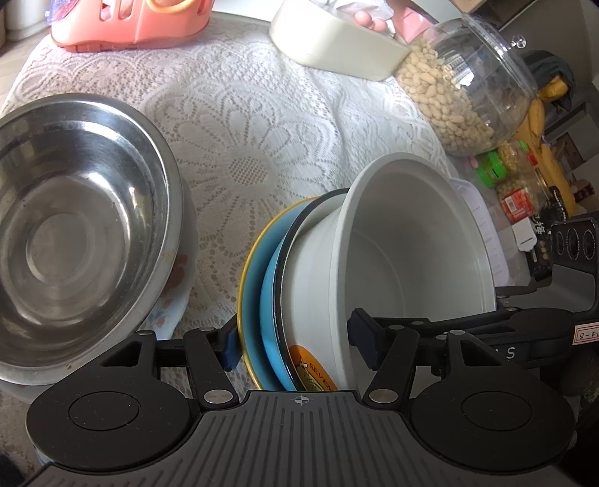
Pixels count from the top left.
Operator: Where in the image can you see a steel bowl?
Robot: [75, 232]
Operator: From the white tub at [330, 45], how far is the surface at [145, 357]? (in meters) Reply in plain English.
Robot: The segment joining the white tub at [330, 45] and the surface at [145, 357] has a length of 0.391 meters.
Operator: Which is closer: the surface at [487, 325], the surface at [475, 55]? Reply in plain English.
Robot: Between the surface at [475, 55] and the surface at [487, 325], the nearer to the camera turns out to be the surface at [487, 325].
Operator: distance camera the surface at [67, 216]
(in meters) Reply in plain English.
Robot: From the lens, the surface at [67, 216] is about 0.134 meters away.
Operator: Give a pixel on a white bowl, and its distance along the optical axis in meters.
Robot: [411, 255], 0.186 meters
